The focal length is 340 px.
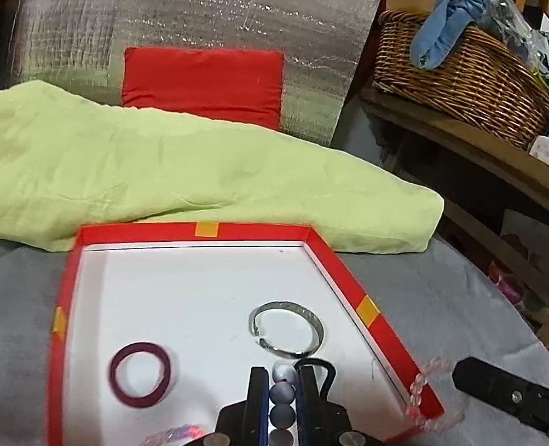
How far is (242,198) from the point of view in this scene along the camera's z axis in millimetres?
392

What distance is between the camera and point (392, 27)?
2.289 ft

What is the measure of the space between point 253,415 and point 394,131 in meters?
1.109

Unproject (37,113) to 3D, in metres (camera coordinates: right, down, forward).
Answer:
(-0.360, -0.192, 0.407)

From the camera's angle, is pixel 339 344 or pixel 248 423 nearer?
pixel 248 423

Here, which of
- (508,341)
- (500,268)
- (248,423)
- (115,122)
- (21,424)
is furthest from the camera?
(500,268)

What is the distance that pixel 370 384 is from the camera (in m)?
0.244

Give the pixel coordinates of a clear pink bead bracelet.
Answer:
(431, 397)

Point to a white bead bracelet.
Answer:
(281, 413)

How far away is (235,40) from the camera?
813 mm

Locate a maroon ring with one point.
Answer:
(140,371)

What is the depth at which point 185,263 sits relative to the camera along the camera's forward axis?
0.329 m

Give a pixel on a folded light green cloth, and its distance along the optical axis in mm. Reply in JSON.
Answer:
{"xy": [112, 161], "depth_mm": 333}

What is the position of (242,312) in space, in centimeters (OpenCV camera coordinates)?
(-2.8, 7.7, 28.5)

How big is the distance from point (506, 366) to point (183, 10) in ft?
3.257

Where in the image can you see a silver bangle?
[287,328]

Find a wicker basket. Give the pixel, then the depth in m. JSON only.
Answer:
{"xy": [457, 74], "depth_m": 0.585}

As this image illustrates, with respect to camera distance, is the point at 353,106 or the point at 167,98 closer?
the point at 167,98

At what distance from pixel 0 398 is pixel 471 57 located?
863mm

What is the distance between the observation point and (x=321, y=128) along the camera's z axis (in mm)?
977

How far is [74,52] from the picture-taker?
70.0 cm

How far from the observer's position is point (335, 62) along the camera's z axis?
2.888 feet

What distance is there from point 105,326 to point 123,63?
77.9 centimetres
